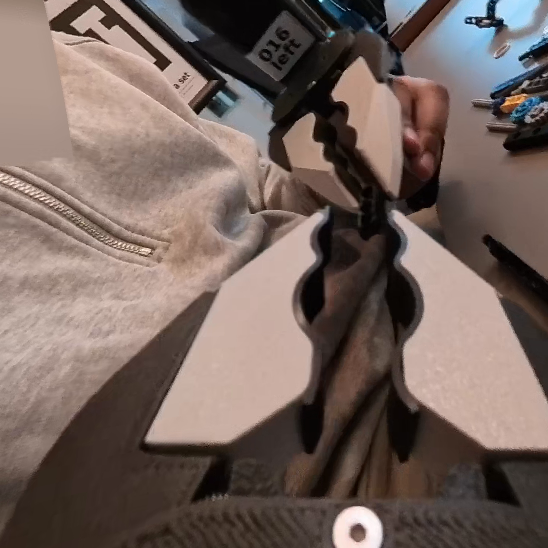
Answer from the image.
### For this image, is the dark ribbed stub near 367,209 less than 3 inches away from the camera? Write 1 for yes and 0 for no.
0

### How distant is point 416,133 from the dark ribbed stub near 367,209? [inches] Round it. Number only.
3

### Which is nearest the camera out of point 231,396 and point 210,118?
point 231,396

